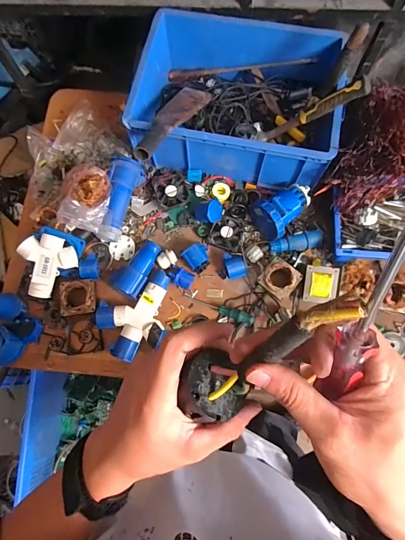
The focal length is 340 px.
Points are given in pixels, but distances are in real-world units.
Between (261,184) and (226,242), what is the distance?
0.604 ft

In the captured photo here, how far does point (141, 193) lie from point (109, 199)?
0.126m

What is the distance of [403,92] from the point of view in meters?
0.735

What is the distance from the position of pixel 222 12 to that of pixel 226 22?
25 mm

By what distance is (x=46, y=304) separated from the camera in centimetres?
83.4

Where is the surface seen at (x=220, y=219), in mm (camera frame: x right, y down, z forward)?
(47, -129, 855)

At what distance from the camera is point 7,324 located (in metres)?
0.778

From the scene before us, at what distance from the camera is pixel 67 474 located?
272 millimetres

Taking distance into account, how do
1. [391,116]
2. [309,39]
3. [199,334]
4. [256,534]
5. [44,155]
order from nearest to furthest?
[199,334] < [256,534] < [391,116] < [309,39] < [44,155]

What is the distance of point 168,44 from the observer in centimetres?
93.4

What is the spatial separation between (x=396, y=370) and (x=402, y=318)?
761 mm

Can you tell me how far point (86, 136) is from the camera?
3.141 feet

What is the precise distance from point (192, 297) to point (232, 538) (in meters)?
0.554

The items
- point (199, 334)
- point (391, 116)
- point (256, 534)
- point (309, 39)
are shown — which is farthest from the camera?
point (309, 39)

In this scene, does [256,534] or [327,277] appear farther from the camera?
[327,277]

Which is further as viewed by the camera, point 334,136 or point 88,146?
point 88,146

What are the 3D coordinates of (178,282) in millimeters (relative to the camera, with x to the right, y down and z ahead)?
(-57, 30, 818)

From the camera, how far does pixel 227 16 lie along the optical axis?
871mm

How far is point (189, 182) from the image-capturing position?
89.0 cm

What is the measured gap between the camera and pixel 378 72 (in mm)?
1237

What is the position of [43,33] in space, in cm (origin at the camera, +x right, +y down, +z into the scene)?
(-72.4, -108.1, 153.2)

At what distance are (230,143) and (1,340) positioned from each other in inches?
26.08
